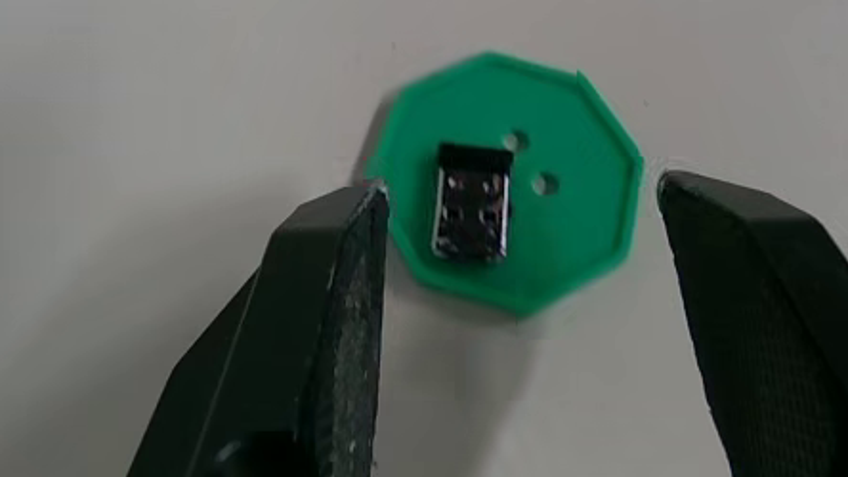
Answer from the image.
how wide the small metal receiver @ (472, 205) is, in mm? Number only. 12
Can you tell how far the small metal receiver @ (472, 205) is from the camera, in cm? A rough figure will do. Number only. 12
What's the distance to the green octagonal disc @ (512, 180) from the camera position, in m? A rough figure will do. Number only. 0.13
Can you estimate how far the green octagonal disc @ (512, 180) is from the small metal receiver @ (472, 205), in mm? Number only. 9
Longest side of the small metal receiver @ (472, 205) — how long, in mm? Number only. 19
